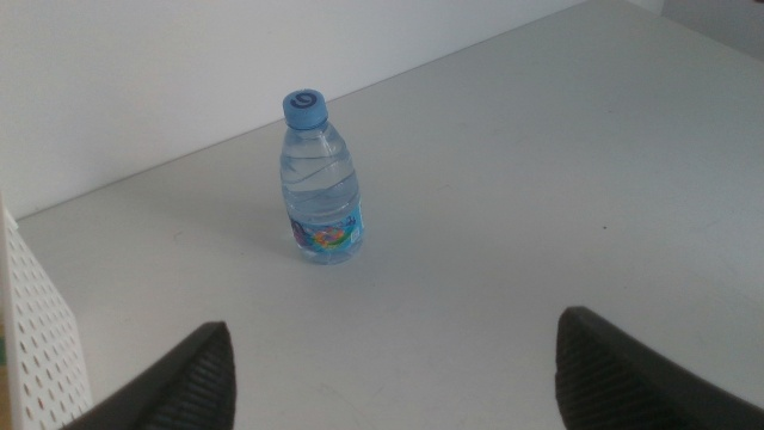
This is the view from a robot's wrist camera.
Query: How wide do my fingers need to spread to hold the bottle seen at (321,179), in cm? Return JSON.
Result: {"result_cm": 5.9}
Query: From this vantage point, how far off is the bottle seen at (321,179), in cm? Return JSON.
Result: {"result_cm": 41.1}
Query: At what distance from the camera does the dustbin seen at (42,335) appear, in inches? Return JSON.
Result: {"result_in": 15.2}
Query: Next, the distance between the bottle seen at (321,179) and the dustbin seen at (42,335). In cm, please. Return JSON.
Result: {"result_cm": 22.7}
